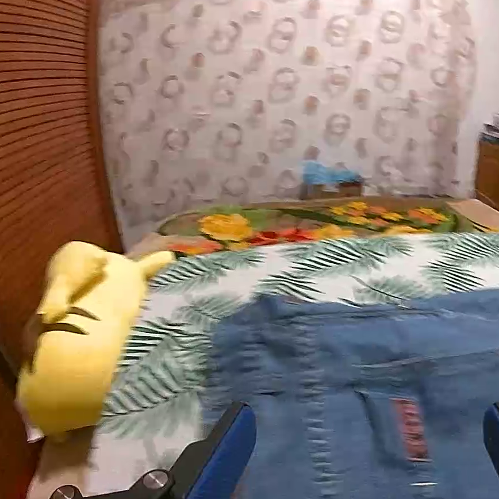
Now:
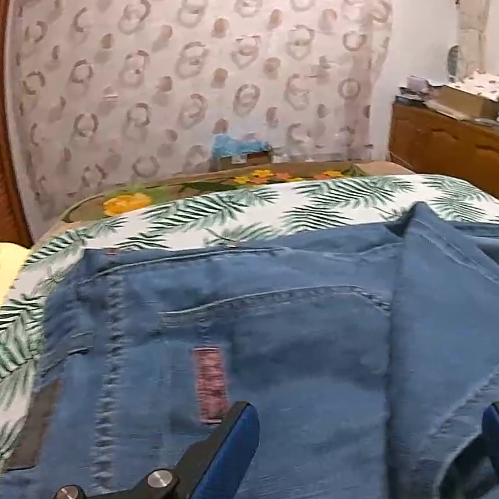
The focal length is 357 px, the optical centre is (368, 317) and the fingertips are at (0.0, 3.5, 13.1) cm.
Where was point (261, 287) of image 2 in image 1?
[442, 349]
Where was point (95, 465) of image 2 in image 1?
[320, 498]
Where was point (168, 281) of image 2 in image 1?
[356, 336]
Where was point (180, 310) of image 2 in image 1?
[374, 364]
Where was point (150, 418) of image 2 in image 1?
[363, 458]
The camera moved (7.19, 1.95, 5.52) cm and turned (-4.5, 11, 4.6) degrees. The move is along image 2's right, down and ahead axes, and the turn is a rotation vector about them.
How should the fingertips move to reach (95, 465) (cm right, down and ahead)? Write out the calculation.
In image 1: (320, 498)
Lens distortion: too large to triangulate
Estimated depth ≈ 11.8 cm
Right of the camera ≈ -12.7 cm
Down from the camera ≈ 6.9 cm
From the fingertips = (right, down, depth) - fingertips = (-12.7, 6.9, 11.8) - (0.0, 3.5, 13.1) = (-12.7, 3.4, -1.3) cm
Is that point where the fingertips would close? no
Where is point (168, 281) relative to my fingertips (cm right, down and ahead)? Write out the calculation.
In image 1: (356, 336)
Lens distortion: too large to triangulate
Estimated depth ≈ 20.6 cm
Right of the camera ≈ -13.2 cm
Down from the camera ≈ -2.4 cm
From the fingertips = (right, down, depth) - fingertips = (-13.2, -2.4, 20.6) - (0.0, 3.5, 13.1) = (-13.2, -5.9, 7.5) cm
Is that point where the fingertips would close? no
